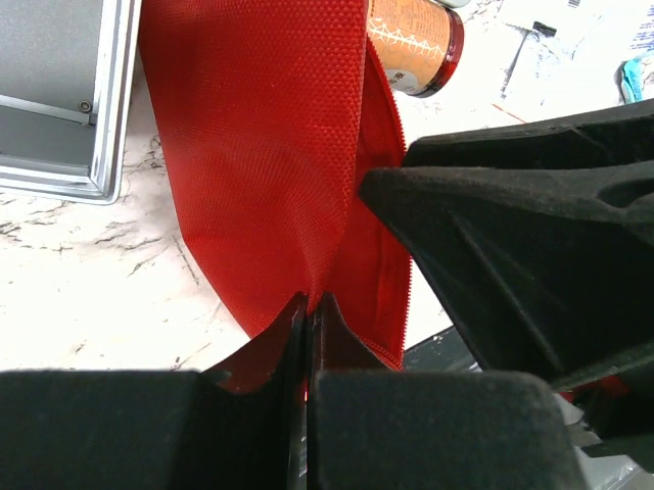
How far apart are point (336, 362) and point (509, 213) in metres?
0.053

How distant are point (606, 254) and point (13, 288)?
228 millimetres

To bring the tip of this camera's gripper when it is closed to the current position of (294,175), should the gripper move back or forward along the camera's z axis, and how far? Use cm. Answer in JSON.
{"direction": "back", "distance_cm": 3.4}

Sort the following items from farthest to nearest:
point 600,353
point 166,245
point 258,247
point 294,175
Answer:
point 166,245
point 258,247
point 294,175
point 600,353

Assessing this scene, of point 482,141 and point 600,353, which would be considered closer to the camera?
point 600,353

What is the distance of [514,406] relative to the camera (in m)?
0.031

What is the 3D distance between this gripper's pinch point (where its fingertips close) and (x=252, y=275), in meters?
0.031

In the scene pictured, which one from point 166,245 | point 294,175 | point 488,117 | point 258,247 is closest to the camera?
point 294,175

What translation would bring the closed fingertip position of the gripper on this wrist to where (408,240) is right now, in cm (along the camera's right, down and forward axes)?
(3.2, -2.2, -2.2)

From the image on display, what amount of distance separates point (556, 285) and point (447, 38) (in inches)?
5.78

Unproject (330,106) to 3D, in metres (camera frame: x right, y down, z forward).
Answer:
(0.000, -0.034, 0.096)

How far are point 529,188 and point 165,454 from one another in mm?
85

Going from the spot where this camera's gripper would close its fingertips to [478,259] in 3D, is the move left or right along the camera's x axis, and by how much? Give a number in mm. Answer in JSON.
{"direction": "right", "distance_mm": 47}

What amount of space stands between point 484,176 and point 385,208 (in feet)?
0.122

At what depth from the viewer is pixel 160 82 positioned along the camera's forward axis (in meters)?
0.162

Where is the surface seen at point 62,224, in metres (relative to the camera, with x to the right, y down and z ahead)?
(-0.124, -0.012, 0.183)

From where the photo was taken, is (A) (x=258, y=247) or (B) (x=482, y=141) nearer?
(B) (x=482, y=141)

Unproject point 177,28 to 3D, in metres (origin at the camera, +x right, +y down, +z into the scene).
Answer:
(-0.055, -0.079, 0.142)

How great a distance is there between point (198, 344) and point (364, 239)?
0.134m

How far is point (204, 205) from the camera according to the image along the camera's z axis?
6.63 inches

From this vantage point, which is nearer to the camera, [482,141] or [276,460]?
[276,460]

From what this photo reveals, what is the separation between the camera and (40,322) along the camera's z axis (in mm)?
193

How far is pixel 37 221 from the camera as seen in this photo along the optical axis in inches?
7.02

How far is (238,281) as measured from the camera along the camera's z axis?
0.576 ft

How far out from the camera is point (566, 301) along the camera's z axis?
0.305 ft

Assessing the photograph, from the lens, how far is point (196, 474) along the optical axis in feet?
0.106

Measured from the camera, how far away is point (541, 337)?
98mm
